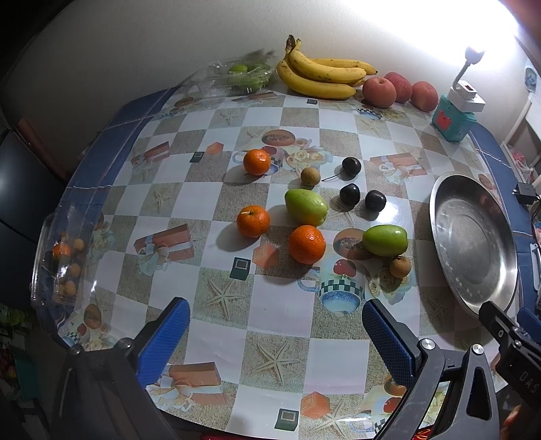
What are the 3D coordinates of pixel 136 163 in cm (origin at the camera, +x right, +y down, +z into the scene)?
(-27.1, -14.6, 32.3)

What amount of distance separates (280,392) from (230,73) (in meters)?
0.618

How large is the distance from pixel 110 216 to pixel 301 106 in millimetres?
405

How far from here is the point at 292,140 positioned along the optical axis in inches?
11.92

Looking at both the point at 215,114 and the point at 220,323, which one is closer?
the point at 220,323

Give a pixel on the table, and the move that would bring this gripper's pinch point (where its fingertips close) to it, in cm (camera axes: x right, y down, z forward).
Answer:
(216, 342), offset (-6.2, 7.9, 7.0)

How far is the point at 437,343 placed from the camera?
171mm

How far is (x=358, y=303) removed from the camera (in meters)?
0.206

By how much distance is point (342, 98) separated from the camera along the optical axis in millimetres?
349

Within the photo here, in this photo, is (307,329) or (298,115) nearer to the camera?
(307,329)

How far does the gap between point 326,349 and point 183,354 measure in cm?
16.0

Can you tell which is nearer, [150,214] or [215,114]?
[150,214]

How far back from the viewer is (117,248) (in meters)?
0.255

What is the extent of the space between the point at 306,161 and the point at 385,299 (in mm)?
213

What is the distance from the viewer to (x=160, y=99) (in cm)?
42.9

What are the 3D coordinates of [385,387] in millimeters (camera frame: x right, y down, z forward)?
(123, 164, 159)

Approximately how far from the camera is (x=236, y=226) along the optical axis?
25.2 cm

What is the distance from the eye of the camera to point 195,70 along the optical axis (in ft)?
1.365
